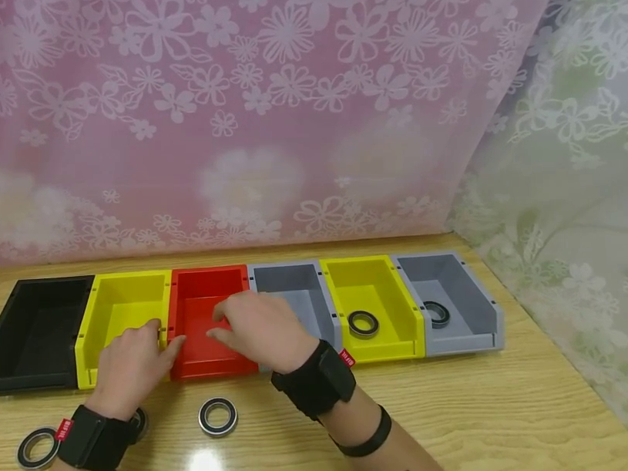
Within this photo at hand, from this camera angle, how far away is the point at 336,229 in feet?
2.364

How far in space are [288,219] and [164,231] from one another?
227 millimetres

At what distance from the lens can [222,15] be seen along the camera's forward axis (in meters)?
0.410

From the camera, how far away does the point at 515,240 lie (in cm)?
72.1

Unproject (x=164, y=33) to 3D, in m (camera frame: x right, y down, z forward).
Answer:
(-0.176, -0.265, 0.413)

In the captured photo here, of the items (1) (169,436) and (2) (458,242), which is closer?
(1) (169,436)

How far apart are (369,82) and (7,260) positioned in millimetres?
724

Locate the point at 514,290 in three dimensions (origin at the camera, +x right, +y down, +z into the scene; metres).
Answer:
(0.354, 0.108, 0.733)

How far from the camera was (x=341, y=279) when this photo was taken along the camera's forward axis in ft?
2.422

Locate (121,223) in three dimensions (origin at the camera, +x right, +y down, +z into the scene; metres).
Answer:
(-0.333, -0.023, 0.601)

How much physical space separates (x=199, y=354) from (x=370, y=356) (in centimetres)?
25.9

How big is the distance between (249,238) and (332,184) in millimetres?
192

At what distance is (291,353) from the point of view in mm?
364

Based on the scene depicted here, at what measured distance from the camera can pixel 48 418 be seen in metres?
0.453

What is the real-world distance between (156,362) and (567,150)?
607 mm

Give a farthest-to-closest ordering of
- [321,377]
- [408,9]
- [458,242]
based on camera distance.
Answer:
[458,242], [408,9], [321,377]

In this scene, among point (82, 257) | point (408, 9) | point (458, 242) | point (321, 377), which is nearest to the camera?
point (321, 377)

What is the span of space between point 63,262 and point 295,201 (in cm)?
47.5

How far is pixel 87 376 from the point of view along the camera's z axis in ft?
1.523

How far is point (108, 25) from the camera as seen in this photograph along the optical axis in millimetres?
394

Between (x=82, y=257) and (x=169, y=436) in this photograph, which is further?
(x=82, y=257)

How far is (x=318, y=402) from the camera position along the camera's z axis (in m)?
0.366
